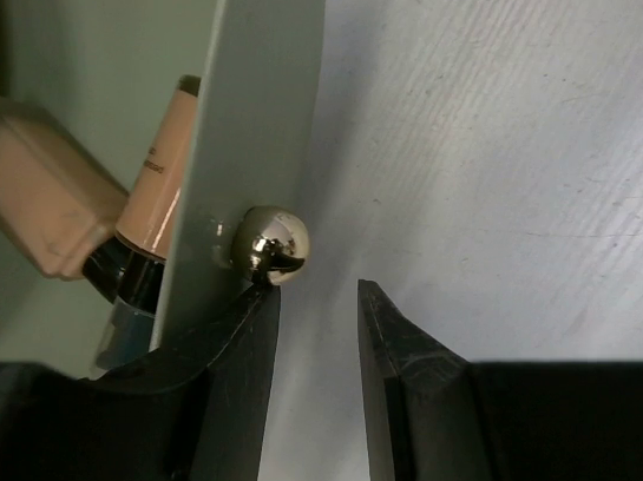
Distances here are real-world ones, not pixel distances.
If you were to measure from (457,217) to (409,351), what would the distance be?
0.09 meters

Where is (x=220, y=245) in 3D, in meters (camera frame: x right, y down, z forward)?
(-0.026, 0.001, 0.120)

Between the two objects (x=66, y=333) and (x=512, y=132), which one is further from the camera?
(x=66, y=333)

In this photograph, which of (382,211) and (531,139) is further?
(382,211)

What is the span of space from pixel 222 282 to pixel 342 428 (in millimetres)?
106

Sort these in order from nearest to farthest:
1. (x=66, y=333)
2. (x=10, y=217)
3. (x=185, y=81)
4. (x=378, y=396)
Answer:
(x=378, y=396) → (x=185, y=81) → (x=10, y=217) → (x=66, y=333)

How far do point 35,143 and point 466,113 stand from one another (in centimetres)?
15.2

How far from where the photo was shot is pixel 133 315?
13.9cm

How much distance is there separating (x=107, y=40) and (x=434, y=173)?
0.13 m

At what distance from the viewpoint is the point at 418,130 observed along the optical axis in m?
0.17

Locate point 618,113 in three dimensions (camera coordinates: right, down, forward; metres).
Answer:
(0.094, -0.040, 0.143)

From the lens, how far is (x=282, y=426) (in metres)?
0.21

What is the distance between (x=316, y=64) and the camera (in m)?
0.16

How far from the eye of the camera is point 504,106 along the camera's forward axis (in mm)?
154

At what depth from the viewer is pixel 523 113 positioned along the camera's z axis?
15.3 cm

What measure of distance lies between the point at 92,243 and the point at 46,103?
0.226 feet

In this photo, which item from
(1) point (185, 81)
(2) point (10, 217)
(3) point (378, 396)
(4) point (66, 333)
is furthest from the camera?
(4) point (66, 333)

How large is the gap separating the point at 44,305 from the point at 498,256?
0.18m

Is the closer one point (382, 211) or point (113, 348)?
point (113, 348)

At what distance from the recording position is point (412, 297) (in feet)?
0.58

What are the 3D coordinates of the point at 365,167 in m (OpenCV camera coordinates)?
(0.017, -0.027, 0.174)

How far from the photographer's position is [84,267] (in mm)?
160

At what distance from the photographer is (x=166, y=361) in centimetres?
8.4
